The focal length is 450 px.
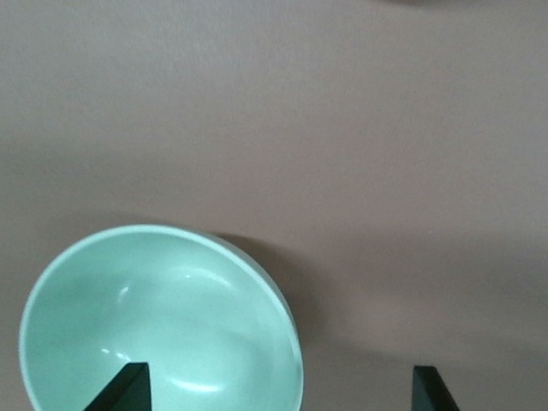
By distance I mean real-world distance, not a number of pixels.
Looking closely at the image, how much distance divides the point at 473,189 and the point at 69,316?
217mm

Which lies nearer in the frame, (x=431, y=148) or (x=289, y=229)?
(x=431, y=148)

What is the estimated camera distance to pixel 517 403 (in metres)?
0.234

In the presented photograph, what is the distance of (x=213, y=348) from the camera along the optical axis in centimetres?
25.8

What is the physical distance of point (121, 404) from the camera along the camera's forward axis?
132 mm

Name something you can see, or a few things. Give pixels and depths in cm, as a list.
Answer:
- rim wall [290, 377]: 21.9 cm

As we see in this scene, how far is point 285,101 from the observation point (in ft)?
0.772

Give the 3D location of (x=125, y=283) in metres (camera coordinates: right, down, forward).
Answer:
(-0.079, 0.042, 0.248)

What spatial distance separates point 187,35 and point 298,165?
8.9cm

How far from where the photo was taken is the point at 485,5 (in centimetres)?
21.0

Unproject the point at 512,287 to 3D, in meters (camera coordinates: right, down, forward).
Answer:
(0.126, 0.043, 0.226)

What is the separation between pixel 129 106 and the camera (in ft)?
0.825

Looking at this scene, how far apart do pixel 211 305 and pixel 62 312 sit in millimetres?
74

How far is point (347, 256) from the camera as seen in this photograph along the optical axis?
0.789 ft

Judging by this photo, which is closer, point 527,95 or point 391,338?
point 527,95

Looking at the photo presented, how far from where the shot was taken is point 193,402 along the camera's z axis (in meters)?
0.255

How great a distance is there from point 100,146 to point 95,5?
74mm

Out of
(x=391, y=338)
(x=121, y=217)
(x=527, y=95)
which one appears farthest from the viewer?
(x=121, y=217)
